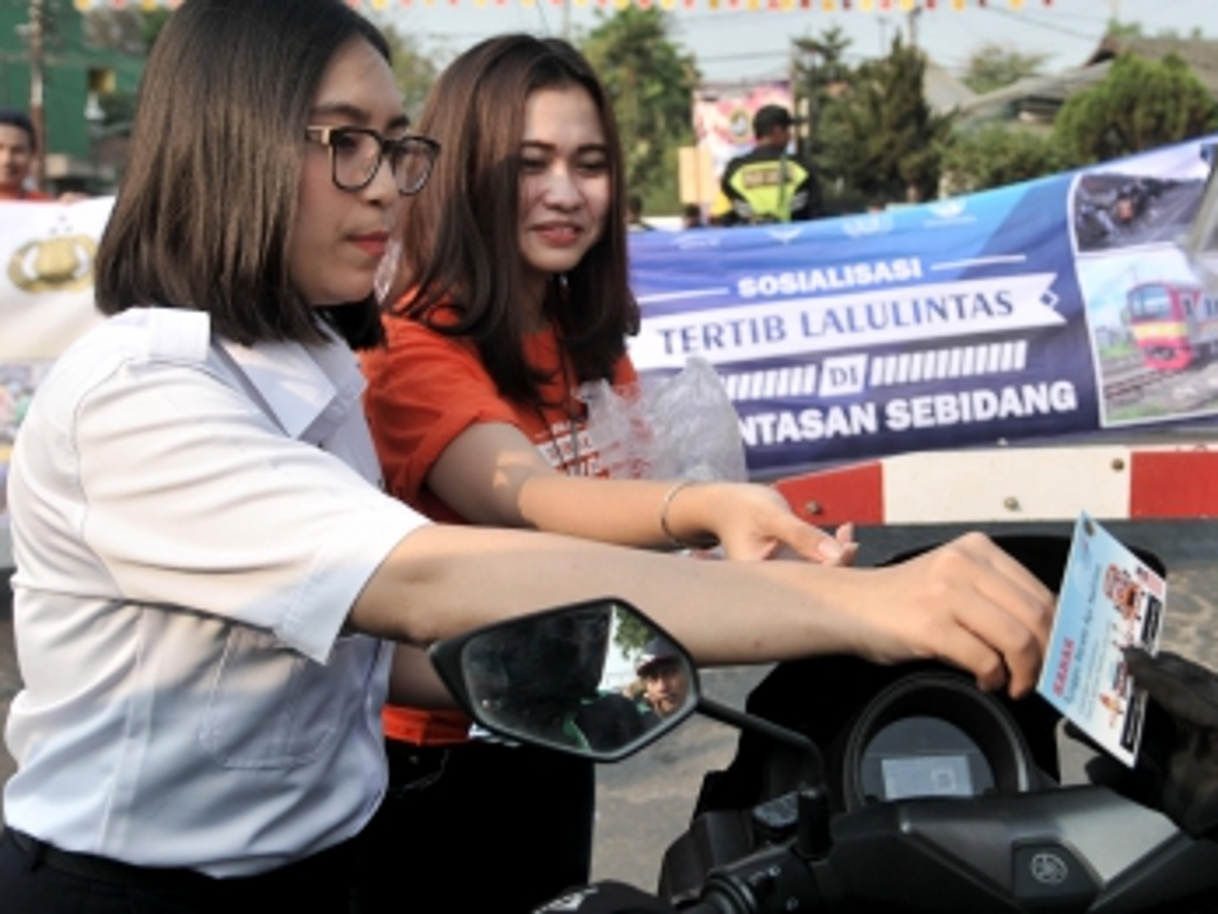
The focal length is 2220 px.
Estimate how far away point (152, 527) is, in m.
1.864
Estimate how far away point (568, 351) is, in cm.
277.0
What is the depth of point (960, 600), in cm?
179.5
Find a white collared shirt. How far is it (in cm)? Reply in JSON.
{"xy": [197, 597], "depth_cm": 186.6}
